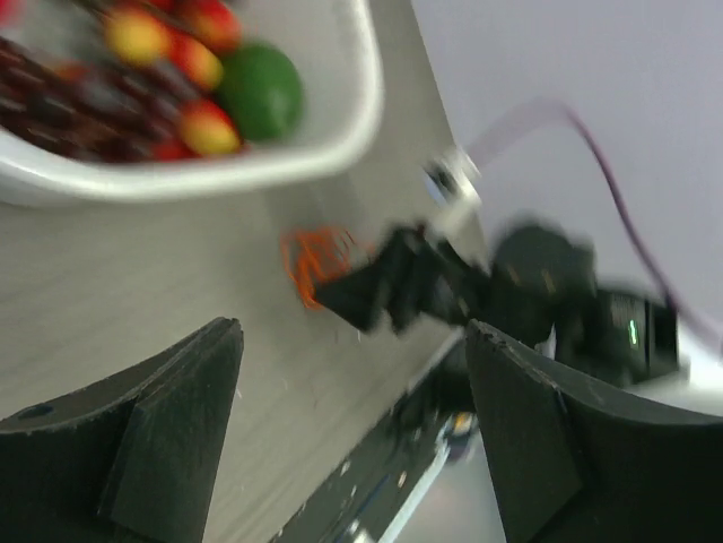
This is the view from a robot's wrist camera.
Q1. Quick one: depth of point x=271, y=34 in m? Answer in JSON.
A1. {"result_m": 0.362}

Q2. Give me the range from the camera to point x=165, y=166. Report lengths in m. Answer in JSON.
A2. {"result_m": 0.299}

Q3. How long would a straight line from point x=214, y=46 to point x=165, y=166 be in m? Answer in JSON.
A3. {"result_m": 0.098}

Q4. which is nearer, point x=641, y=157 or point x=115, y=287
Answer in JSON.
A4. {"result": "point x=115, y=287"}

Q5. the depth at point x=597, y=249 in m? Answer in JSON.
A5. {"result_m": 0.689}

Q6. please estimate depth for point x=569, y=333
Report lengths in m. Answer in JSON.
A6. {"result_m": 0.326}

Q7. Guess how far point x=214, y=46 is from the lens. Report lengths in m. Answer in JSON.
A7. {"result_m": 0.320}

Q8. Measure point x=271, y=34 to point x=115, y=287, straight line. Report lengths in m. Answer in JSON.
A8. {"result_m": 0.235}

